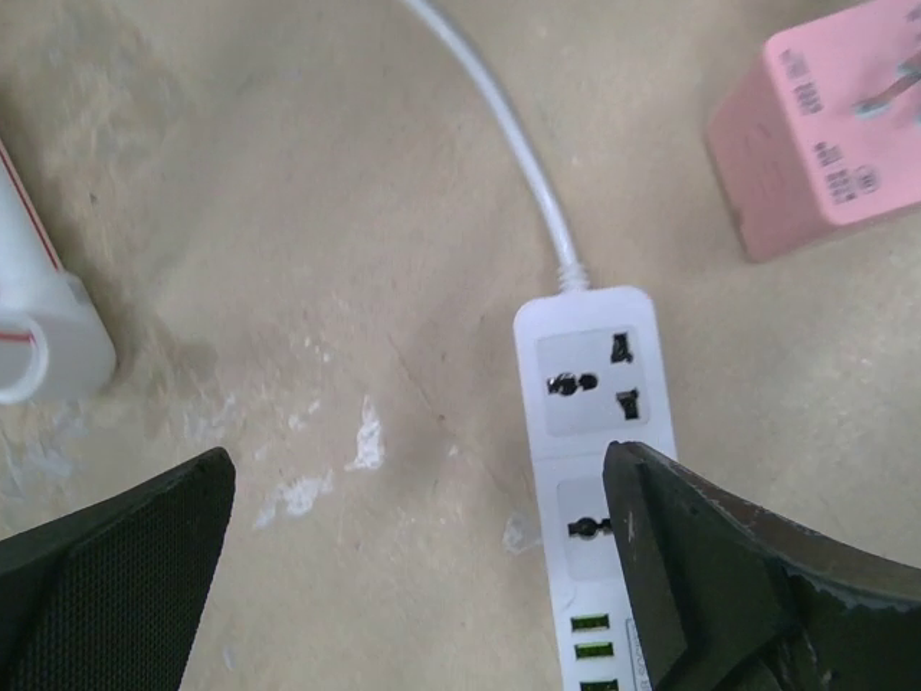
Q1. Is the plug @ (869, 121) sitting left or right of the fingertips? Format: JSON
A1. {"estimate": "right"}

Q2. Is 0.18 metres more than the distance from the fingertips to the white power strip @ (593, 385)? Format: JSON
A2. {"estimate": true}

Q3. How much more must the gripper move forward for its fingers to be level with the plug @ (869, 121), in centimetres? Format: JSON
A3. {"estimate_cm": 8.3}

